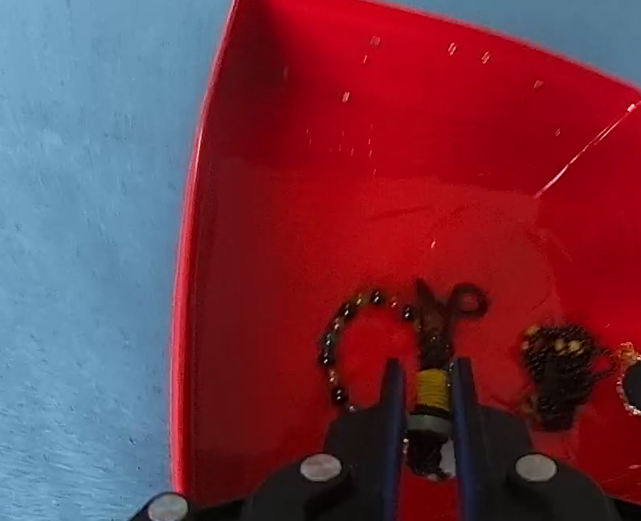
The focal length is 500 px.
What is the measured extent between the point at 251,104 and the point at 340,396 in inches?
5.87

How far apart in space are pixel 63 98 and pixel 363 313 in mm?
189

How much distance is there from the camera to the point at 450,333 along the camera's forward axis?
22.0 cm

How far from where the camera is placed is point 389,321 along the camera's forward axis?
0.708ft

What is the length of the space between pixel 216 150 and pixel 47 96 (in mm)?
127

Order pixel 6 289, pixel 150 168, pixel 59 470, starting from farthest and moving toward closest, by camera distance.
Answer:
pixel 150 168, pixel 6 289, pixel 59 470

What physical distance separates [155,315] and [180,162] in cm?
7.4

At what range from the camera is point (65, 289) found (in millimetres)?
187

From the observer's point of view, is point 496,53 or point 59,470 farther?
point 496,53

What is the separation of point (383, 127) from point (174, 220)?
0.13 meters

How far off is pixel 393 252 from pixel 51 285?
6.17 inches

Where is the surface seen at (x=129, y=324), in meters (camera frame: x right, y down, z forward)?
(-0.078, 0.025, 0.188)

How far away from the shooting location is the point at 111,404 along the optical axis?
0.566 ft

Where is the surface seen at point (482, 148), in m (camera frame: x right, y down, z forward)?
(0.095, -0.068, 0.278)

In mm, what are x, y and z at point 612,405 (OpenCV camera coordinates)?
(148, 77, 215)

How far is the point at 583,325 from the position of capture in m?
0.24

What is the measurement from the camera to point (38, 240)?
0.629ft

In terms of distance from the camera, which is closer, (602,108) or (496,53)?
(496,53)

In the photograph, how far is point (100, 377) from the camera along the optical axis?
0.18 metres

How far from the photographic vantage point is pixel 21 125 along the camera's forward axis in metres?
0.21

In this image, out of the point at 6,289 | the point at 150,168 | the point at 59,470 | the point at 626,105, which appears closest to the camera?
the point at 59,470

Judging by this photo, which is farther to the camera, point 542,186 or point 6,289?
point 542,186

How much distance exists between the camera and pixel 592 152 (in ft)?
0.95
